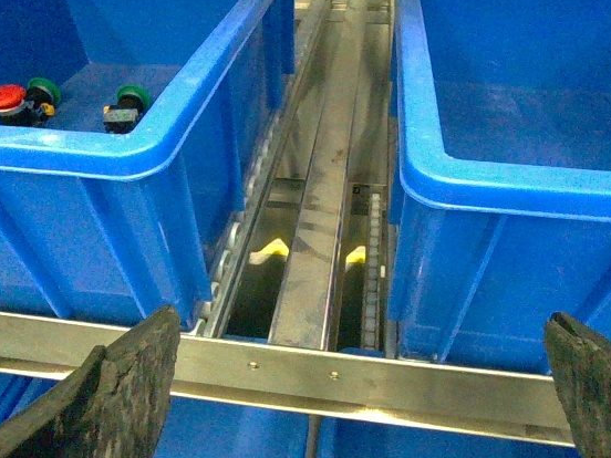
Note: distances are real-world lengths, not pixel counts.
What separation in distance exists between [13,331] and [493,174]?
12.59 inches

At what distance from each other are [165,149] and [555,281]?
0.660ft

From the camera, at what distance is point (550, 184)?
6.76 inches

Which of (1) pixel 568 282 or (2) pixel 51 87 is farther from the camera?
(2) pixel 51 87

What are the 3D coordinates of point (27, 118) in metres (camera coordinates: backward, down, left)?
(-0.487, -0.121, 0.306)

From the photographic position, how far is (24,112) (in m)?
0.48

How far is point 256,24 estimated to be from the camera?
0.35 m

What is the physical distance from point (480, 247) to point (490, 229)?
0.047 feet

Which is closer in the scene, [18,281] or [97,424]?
[97,424]

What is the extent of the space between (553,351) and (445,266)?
0.12m

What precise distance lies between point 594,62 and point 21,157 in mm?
645

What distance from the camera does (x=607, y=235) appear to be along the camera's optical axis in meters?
0.19

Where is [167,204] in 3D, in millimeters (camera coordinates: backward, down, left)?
(-238, -13, 74)

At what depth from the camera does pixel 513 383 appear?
0.27m

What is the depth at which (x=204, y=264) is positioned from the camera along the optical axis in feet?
0.98

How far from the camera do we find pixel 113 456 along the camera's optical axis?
7.4cm

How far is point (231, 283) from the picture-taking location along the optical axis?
0.33 metres

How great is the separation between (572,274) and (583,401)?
0.484 ft

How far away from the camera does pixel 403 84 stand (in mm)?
240

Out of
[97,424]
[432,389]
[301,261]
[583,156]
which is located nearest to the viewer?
[97,424]

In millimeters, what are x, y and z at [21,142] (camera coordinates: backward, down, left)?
(-199, -39, 127)

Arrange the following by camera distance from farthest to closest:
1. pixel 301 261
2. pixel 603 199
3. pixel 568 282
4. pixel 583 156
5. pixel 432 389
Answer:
pixel 583 156, pixel 301 261, pixel 432 389, pixel 568 282, pixel 603 199

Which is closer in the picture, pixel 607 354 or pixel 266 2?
pixel 607 354
